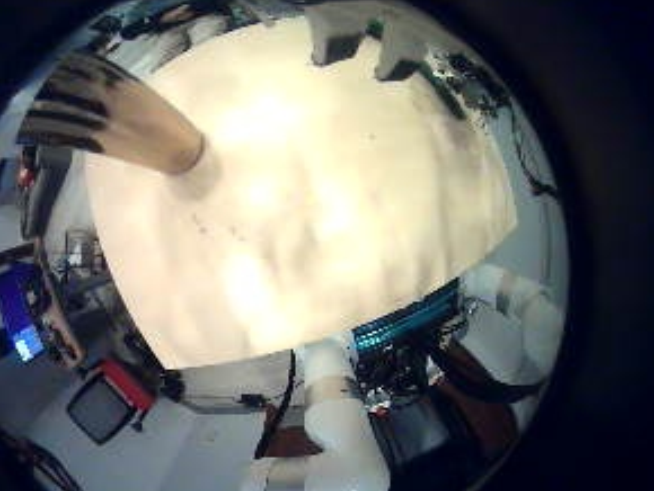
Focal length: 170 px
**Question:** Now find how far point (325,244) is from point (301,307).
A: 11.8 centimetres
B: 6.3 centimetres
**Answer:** A

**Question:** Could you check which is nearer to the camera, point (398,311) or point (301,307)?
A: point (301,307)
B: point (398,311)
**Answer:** A

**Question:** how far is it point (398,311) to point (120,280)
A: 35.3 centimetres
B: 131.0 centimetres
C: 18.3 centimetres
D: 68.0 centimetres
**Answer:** D

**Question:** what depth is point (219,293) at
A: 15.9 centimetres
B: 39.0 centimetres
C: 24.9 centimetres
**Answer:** C

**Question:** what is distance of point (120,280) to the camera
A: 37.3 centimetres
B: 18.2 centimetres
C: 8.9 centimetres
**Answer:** B

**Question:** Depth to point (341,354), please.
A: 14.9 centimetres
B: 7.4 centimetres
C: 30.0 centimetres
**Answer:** C

